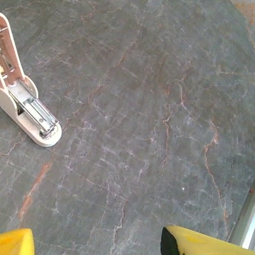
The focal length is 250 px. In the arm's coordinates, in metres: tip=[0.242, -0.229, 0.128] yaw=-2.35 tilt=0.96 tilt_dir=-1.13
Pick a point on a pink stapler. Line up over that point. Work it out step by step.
Pink stapler: pixel (24, 102)
Spot straight below the gripper: (30, 250)
Gap right in the picture ≈ -0.022 m
Gap up in the picture ≈ 0.115 m
Picture right, in the arm's axes = (cos(yaw), sin(yaw)) = (cos(-2.35), sin(-2.35)) = (-0.703, -0.711)
Picture up, in the arm's axes = (-sin(yaw), cos(yaw)) = (0.711, -0.703)
Move = gap right × picture right + gap up × picture up = -0.022 × (-0.703, -0.711) + 0.115 × (0.711, -0.703) = (0.097, -0.065) m
Goal = tip + move = (0.242, -0.229) + (0.097, -0.065) = (0.339, -0.294) m
Distance to move = √(0.097² + (-0.065)²) = 0.117 m
Lined up before the move (within 0.02 m)? 0.117 ≥ 0.02, so no
